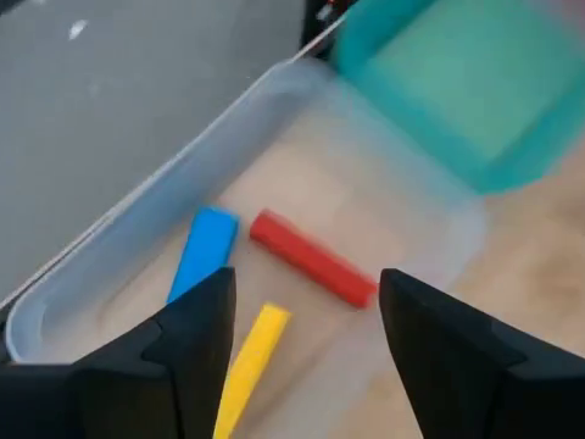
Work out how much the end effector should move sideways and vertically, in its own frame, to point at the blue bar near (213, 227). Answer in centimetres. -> 4.3 centimetres to the left and 2.2 centimetres down
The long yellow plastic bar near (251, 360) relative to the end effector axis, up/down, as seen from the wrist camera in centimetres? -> 8.3 centimetres down
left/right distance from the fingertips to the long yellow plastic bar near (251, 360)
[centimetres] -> 2.1 centimetres to the left
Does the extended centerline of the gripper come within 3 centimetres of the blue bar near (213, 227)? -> Nope
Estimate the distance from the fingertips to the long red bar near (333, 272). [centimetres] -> 11.9 centimetres
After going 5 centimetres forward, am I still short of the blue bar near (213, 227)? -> Yep
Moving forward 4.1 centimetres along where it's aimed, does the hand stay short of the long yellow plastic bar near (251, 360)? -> Yep
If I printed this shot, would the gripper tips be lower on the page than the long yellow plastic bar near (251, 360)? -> Nope
